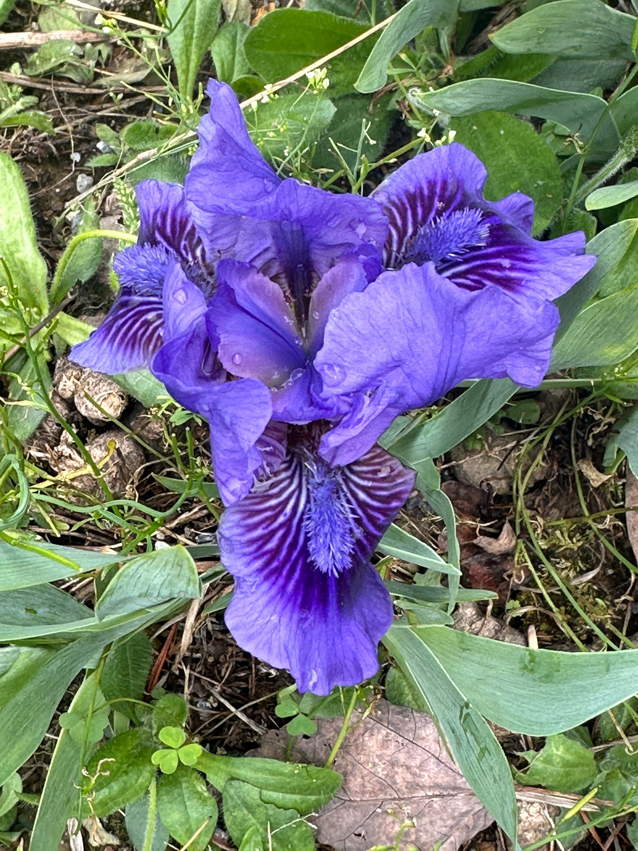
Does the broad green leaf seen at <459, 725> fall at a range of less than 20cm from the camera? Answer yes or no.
Yes
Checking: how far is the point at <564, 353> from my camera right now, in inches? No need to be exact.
Estimated at 7in.
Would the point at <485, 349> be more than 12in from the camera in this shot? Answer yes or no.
No
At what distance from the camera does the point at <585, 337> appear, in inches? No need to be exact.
Looks like 7in.
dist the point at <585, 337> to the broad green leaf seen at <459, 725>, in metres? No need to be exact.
Approximately 0.06m.
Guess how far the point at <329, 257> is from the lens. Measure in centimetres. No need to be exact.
Maybe 17cm.
